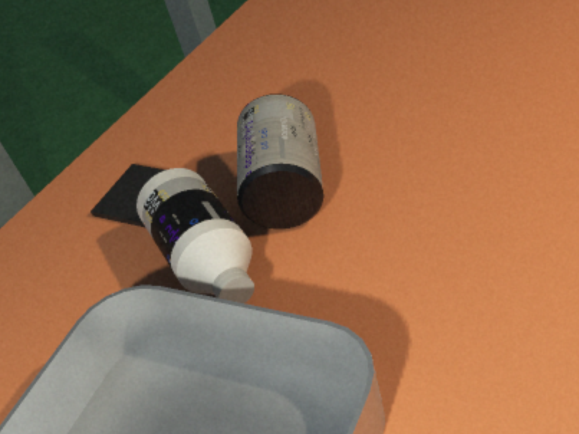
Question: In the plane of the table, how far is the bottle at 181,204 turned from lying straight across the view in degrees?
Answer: 62°

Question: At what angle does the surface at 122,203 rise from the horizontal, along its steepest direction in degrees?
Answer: 0°

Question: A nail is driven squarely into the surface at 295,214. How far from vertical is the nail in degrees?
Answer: 90°

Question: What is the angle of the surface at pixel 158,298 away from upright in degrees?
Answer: 0°

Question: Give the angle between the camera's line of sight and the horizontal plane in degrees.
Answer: 42°

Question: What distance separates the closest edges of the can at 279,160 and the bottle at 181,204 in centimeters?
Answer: 1.1 cm

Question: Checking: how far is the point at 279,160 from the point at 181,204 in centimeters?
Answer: 8.8 cm

